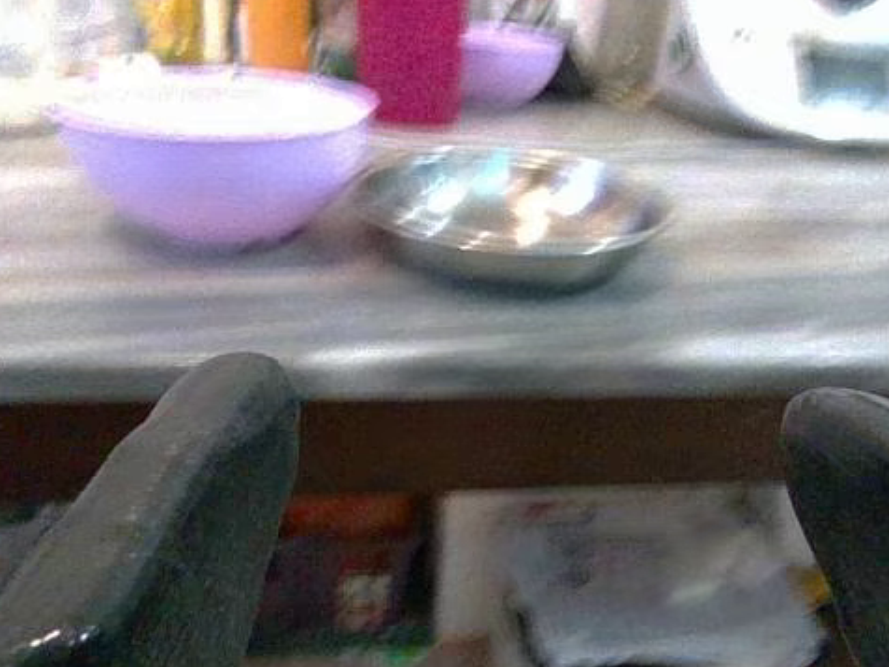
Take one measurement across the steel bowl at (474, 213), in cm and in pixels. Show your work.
True size ≈ 14.7 cm
Opposite edges: (351, 204), (660, 228)
Size in the image = sqrt((660 - 351)^2 + (228 - 204)^2) = 310 px
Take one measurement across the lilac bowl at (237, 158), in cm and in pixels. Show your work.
True size ≈ 12.7 cm
Opposite edges: (77, 158), (363, 158)
Size in the image = 363 - 77 = 286 px
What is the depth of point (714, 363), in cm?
31.4
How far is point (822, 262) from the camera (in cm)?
42.4
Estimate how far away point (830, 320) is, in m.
0.36
